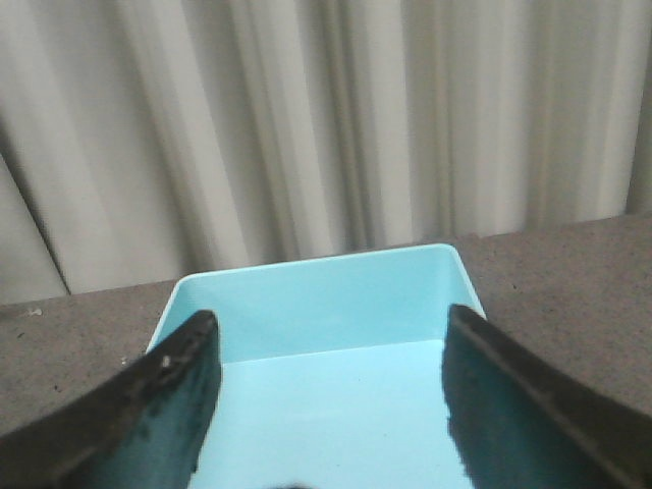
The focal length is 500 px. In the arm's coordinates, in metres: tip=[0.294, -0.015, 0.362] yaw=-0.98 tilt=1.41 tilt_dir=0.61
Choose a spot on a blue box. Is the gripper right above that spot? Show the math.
Blue box: at (331, 401)
Going straight down, the gripper lands: below the image
Error right in the image ≈ -0.013 m
Error up in the image ≈ 0.211 m
Image right, in the arm's axes = (cos(yaw), sin(yaw)) = (cos(-0.98), sin(-0.98)) = (0.557, -0.830)
Image up, in the arm's axes = (-sin(yaw), cos(yaw)) = (0.830, 0.557)
Move = error right × image right + error up × image up = -0.013 × (0.557, -0.830) + 0.211 × (0.830, 0.557) = (0.168, 0.128) m
Goal = tip + move = (0.294, -0.015) + (0.168, 0.128) = (0.462, 0.113) m
Length of the move = √(0.168² + 0.128²) = 0.211 m
Lined up (within 0.02 m)? 0.211 ≥ 0.02, so no
